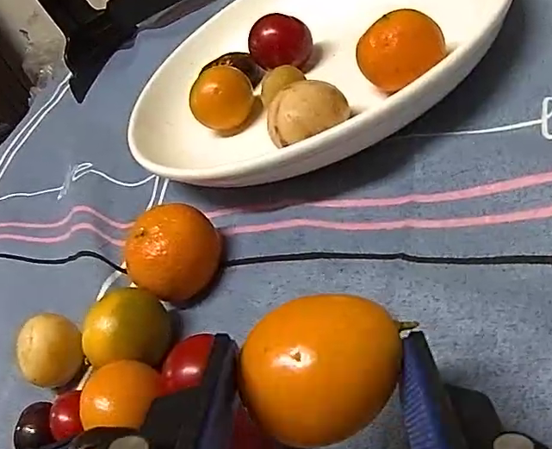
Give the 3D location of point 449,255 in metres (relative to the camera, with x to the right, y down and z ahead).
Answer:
(0.062, 0.011, 0.183)

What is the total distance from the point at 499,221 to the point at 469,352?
2.08 inches

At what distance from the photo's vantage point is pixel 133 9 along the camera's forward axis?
0.553 metres

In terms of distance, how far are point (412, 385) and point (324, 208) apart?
5.42 inches

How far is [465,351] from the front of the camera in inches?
6.13

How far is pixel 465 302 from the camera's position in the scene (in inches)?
6.52

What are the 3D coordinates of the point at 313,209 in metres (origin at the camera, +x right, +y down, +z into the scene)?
(0.016, -0.007, 0.236)

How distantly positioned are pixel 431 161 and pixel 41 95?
1.869 feet

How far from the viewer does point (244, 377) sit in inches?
4.53

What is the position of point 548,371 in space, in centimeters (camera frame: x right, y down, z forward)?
(7.9, 4.4, 13.6)

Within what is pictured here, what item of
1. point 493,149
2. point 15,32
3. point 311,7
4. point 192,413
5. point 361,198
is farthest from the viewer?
point 15,32

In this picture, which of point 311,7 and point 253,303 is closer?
point 253,303

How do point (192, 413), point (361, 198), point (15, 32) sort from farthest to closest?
point (15, 32) > point (361, 198) > point (192, 413)

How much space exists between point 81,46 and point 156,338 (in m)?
0.474

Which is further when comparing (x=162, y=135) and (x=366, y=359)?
(x=162, y=135)

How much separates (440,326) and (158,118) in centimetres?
24.5

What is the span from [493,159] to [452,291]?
6.2 centimetres

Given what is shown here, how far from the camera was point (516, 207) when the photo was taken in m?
0.179

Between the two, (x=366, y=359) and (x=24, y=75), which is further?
(x=24, y=75)

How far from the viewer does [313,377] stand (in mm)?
106

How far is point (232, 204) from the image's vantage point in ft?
0.894

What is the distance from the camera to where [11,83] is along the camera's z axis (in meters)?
1.507

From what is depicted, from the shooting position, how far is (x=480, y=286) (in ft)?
0.547
